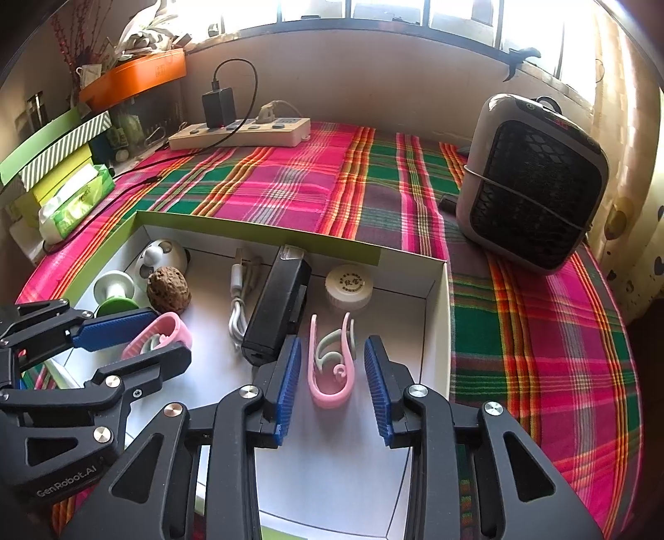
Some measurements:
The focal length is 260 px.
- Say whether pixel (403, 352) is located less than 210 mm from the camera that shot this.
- Yes
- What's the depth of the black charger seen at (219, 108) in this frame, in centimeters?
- 31.3 cm
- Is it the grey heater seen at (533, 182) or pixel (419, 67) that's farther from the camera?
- Pixel (419, 67)
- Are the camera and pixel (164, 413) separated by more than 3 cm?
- Yes
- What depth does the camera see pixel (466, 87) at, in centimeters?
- 30.8 cm
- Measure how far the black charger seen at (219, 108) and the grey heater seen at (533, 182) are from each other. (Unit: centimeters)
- 41.9 cm
